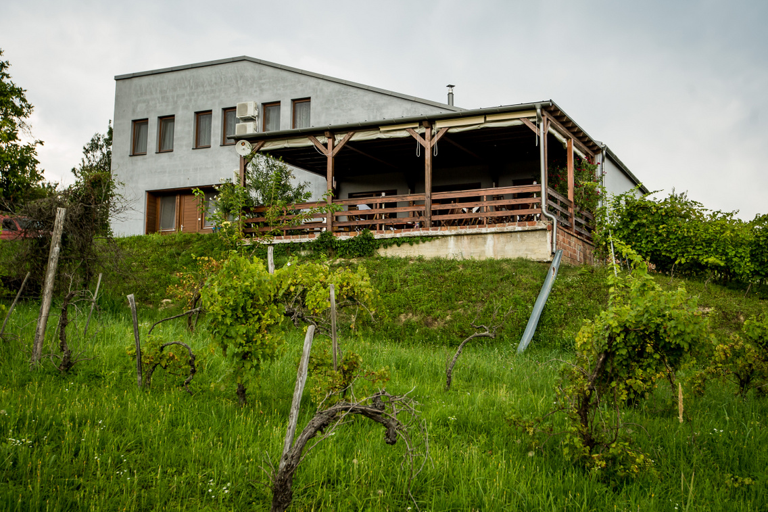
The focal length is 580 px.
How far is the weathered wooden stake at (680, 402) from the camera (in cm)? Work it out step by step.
Opposite edges: (680, 383), (680, 422)
Physical span ≈ 34.4 cm
Apparent span = 422 − 383 = 39 px
Distance = focal length × physical span / apparent span = 580 × 34.4 / 39 = 511.6 cm
